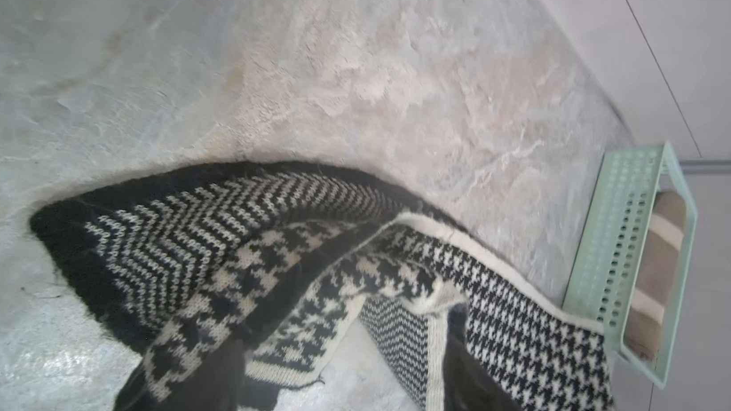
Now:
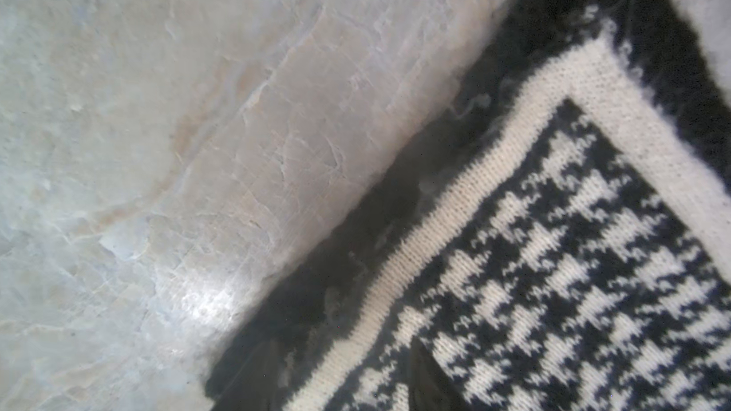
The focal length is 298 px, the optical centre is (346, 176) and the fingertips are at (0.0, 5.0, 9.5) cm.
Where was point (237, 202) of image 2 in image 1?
[150, 80]
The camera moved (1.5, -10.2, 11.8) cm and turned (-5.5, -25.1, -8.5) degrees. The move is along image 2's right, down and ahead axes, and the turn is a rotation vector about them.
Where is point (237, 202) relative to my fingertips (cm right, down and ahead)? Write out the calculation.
Match in image 1: (150, 80)
Lens distortion: small, but non-square pixels can throw off triangulation
Estimated depth: about 10.8 cm
Right of the camera = (x - centre x) * depth / focal length = (237 - 346) * 10.8 / 298 = -4.0 cm
Down from the camera = (y - centre y) * depth / focal length = (202 - 176) * 10.8 / 298 = 0.9 cm
Offset = (right, down, depth) - fingertips = (-4.0, 0.9, 10.8) - (0.0, 5.0, 9.5) = (-4.0, -4.1, 1.3) cm
Would closing now pinch that exact spot? no
